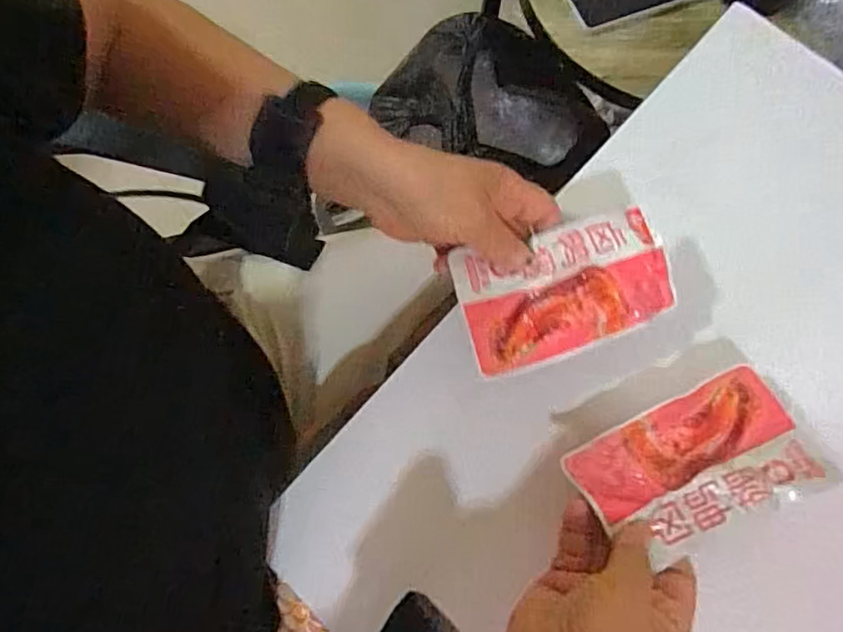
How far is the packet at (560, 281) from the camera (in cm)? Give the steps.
Opposite edges: (463, 318), (668, 265)
Real size ≈ 12.9 cm
Size in pixels = √((668 − 463)² + (318 − 265)²) = 212 px
Focal length ≈ 620 px
Distance = focal length × real size / size in pixels = 620 × 12.9 / 212 = 37.7 cm
